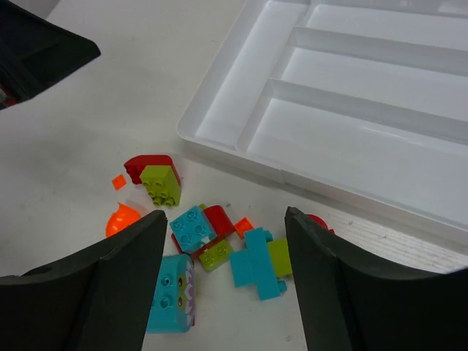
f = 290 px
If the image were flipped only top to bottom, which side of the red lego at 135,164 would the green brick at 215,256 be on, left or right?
Right.

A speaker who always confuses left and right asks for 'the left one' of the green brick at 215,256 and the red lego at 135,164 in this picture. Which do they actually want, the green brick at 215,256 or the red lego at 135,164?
The green brick.

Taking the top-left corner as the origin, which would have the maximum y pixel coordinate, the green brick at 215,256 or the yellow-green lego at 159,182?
The green brick.

